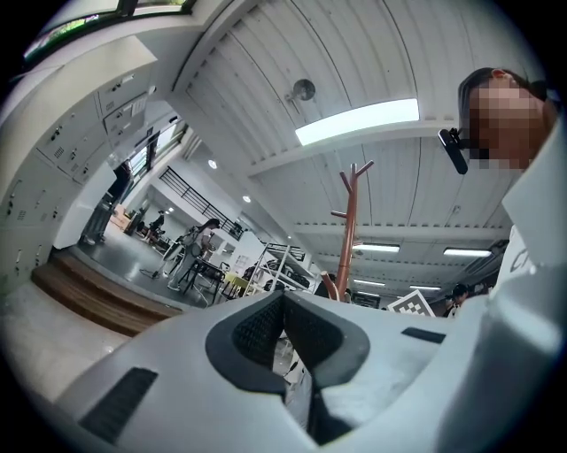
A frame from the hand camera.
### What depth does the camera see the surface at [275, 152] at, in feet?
6.6 ft.

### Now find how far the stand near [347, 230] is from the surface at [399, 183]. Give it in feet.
6.5 ft.

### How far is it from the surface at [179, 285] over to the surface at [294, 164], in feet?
10.6 ft.

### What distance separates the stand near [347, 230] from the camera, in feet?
1.4 ft.

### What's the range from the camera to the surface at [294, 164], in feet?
6.8 ft.

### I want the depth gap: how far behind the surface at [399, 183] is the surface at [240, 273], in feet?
15.4 ft.

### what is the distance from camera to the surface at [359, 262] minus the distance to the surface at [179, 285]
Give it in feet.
5.9 ft.

